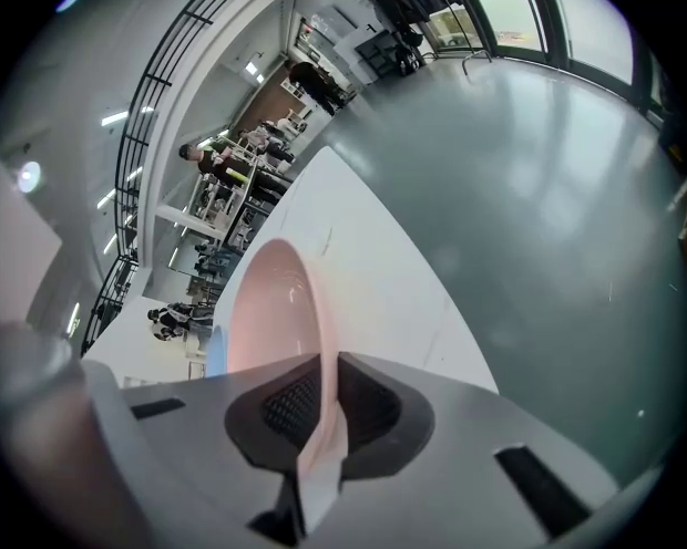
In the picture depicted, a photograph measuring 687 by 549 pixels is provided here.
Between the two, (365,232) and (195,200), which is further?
(195,200)

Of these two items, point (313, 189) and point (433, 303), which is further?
point (313, 189)

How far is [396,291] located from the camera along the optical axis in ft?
0.377

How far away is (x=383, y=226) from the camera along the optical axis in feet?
0.452

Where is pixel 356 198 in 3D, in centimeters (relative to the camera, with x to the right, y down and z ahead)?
(1.4, -8.2, 17.2)

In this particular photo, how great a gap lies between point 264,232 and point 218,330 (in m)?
0.258

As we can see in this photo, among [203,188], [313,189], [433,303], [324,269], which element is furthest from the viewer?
[203,188]

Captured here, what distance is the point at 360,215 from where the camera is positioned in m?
0.161

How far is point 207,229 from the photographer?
348.8 cm

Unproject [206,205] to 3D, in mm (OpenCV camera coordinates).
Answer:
(-3302, -1682, 3191)

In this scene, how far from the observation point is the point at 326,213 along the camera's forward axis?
20.4 centimetres

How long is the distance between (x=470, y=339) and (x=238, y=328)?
0.843 feet

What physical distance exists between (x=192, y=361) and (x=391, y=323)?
160.28 inches

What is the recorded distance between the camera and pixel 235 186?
1.580m

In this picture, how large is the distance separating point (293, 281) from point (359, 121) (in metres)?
2.775

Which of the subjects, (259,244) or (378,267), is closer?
(378,267)

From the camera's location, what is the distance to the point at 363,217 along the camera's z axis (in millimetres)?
157

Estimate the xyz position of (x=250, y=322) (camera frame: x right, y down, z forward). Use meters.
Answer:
(-0.127, 0.067, 0.208)

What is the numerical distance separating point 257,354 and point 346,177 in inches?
10.20

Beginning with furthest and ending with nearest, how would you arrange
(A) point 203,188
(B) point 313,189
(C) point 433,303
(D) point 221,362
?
1. (A) point 203,188
2. (D) point 221,362
3. (B) point 313,189
4. (C) point 433,303

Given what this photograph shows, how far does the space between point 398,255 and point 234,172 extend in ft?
6.776

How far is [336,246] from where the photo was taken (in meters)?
0.173

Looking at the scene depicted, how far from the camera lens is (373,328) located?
119 mm
